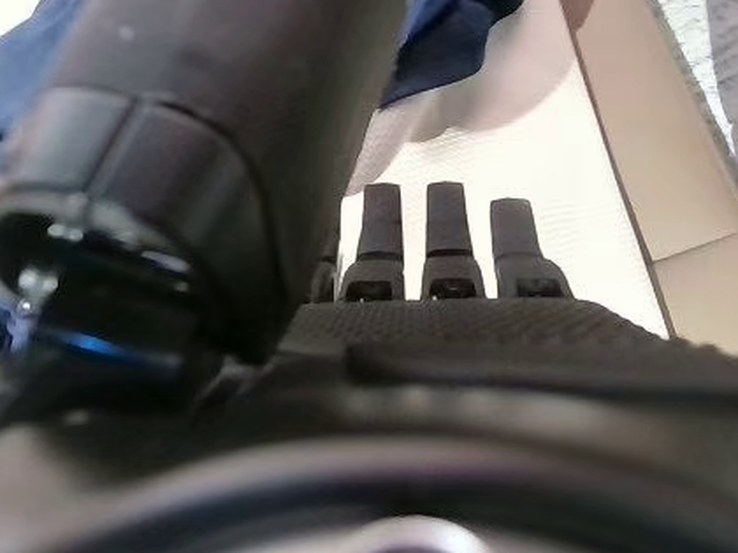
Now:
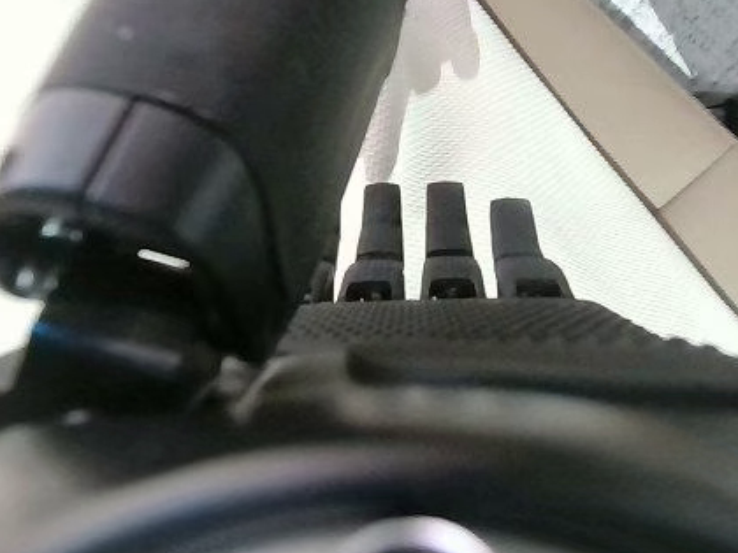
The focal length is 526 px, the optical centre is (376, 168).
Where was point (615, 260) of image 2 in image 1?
[590, 281]
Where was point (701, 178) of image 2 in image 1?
[705, 245]
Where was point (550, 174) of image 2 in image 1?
[561, 182]
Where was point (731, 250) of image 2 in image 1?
[707, 322]
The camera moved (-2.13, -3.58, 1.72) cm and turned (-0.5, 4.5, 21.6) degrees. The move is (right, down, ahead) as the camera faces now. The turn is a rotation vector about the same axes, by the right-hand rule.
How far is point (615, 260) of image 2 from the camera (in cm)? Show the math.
In image 1: (590, 281)
Lens distortion: small
Without the rotation = (590, 281) rotated by (0.5, -4.5, -21.6) degrees = (568, 197)
Parallax in y = 197 - 260 = -63 px
Pixels from centre = 197 - 168 = 29 px
Depth = (focal length * move down - pixels from centre * move ahead) / parallax = (526 * (-3.58) - 29 * 1.72) / (-63) = (-1883.08 - 49.88) / (-63) = -1932.96 / (-63) = 30.7 cm
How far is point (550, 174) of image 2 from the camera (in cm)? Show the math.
In image 1: (561, 182)
Lens distortion: small
Without the rotation = (561, 182) rotated by (0.5, -4.5, -21.6) degrees = (508, 117)
Parallax in y = 117 - 174 = -57 px
Pixels from centre = 117 - 168 = -51 px
Depth = (focal length * move down - pixels from centre * move ahead) / parallax = (526 * (-3.58) - (-51) * 1.72) / (-57) = (-1883.08 - (-87.72)) / (-57) = -1795.36 / (-57) = 31.5 cm
